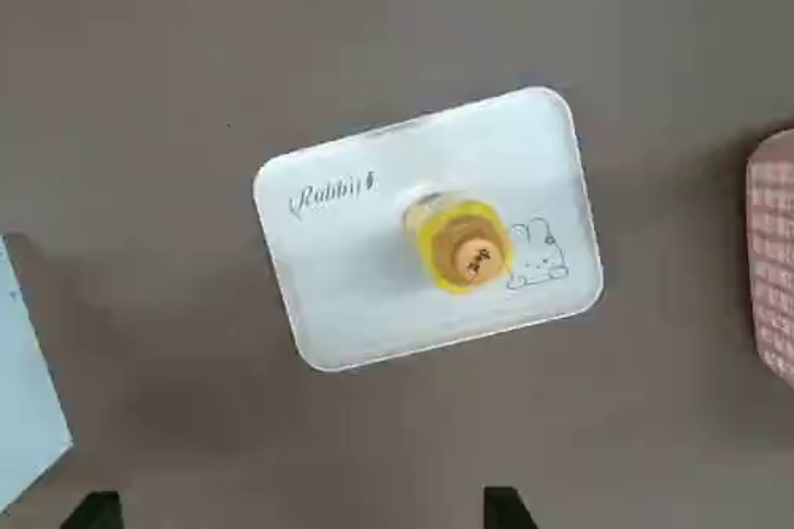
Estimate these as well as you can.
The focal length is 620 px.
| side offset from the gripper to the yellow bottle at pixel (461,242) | Right: 8 centimeters |
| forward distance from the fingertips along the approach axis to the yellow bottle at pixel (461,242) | 24 centimeters |
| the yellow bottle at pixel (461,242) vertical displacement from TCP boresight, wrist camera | Up: 5 centimeters |
